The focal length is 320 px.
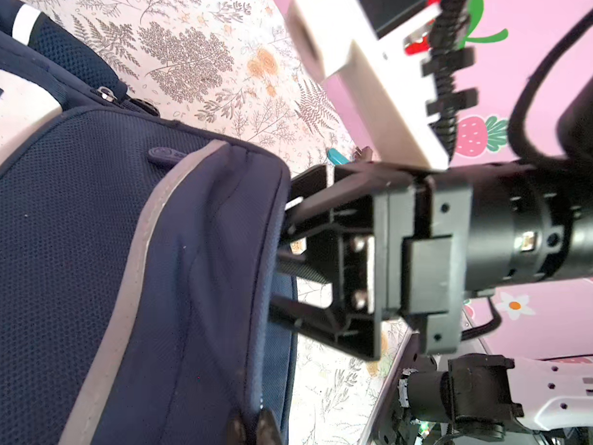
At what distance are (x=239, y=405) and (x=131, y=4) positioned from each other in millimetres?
458

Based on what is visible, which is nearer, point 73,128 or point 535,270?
point 535,270

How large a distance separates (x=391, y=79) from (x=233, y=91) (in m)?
0.381

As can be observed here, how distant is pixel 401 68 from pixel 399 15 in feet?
0.052

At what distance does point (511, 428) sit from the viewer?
0.385m

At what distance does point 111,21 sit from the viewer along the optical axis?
14.01 inches

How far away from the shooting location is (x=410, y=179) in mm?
137

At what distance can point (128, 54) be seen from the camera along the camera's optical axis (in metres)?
0.357

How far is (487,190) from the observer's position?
14.5 centimetres

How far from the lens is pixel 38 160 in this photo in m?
0.168

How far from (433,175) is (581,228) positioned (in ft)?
0.192

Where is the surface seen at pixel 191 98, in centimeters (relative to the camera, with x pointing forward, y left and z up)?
(40.1, 13.5, 14.5)

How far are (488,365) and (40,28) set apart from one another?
54.5cm

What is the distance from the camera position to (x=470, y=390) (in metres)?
0.415

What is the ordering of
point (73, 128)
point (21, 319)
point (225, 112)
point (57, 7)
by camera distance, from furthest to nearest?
point (225, 112)
point (57, 7)
point (73, 128)
point (21, 319)

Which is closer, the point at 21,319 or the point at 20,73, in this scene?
the point at 21,319

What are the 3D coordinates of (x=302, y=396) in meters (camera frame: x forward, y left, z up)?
(0.372, -0.004, -0.190)

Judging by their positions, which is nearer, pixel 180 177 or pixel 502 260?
pixel 502 260

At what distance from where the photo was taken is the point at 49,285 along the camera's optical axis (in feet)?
0.451

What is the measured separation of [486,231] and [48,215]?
0.670 ft

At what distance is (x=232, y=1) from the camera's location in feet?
1.729

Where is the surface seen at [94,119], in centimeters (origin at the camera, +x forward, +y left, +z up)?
(18.7, 12.5, 6.0)

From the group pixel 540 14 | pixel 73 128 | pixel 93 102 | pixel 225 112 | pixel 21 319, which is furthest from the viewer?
pixel 540 14
